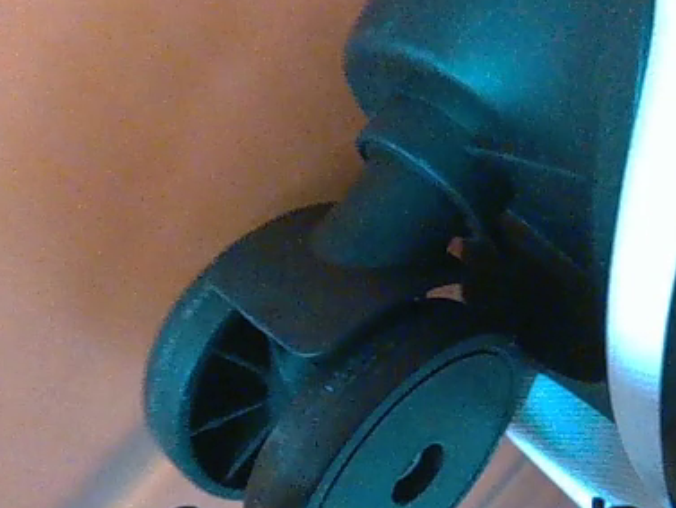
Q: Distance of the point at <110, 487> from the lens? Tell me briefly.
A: The range from the camera to the point at <110, 487> is 16.5 centimeters.
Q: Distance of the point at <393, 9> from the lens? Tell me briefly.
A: The range from the camera to the point at <393, 9> is 10.3 centimeters.
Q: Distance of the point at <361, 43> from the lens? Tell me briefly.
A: The range from the camera to the point at <361, 43> is 10.9 centimeters.
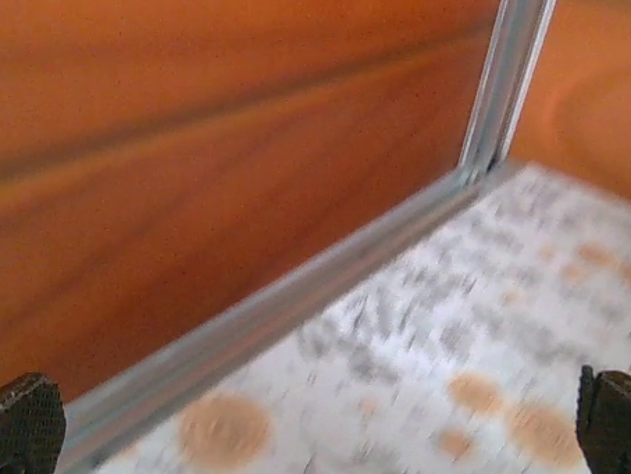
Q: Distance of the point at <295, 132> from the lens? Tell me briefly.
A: The range from the camera to the point at <295, 132> is 36.8 centimeters.
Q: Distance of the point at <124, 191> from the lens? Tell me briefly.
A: The range from the camera to the point at <124, 191> is 28.4 centimeters.
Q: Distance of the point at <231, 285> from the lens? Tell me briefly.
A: The range from the camera to the point at <231, 285> is 38.6 centimeters.
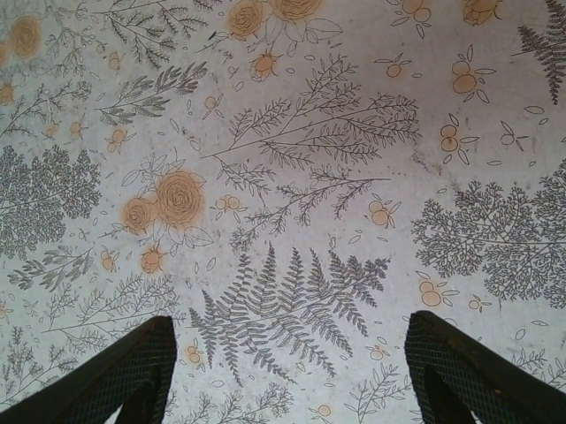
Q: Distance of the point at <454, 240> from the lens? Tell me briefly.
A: The range from the camera to the point at <454, 240> is 21.0 centimeters.
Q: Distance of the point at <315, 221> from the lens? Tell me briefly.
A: The range from the camera to the point at <315, 221> is 23.6 centimeters.
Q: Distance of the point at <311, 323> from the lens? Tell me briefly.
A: The range from the camera to the point at <311, 323> is 23.8 centimeters.
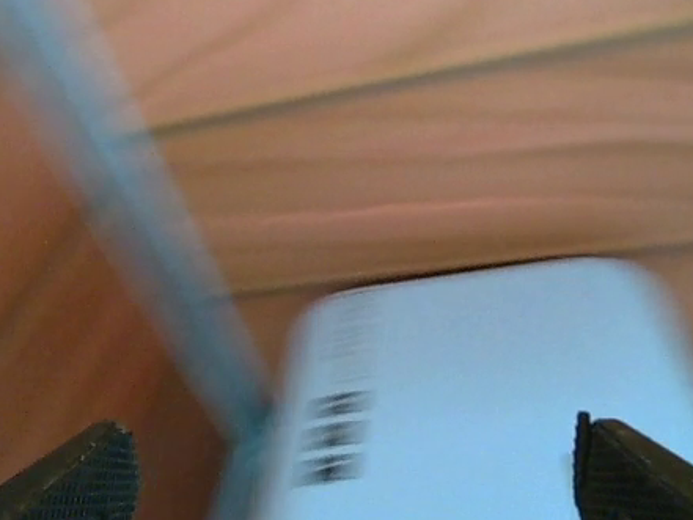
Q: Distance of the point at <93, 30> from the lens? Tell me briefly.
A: The range from the camera to the point at <93, 30> is 49.3 centimeters.
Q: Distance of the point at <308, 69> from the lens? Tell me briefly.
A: The range from the camera to the point at <308, 69> is 49.1 centimeters.
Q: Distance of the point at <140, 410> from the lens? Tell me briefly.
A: The range from the camera to the point at <140, 410> is 60.7 centimeters.
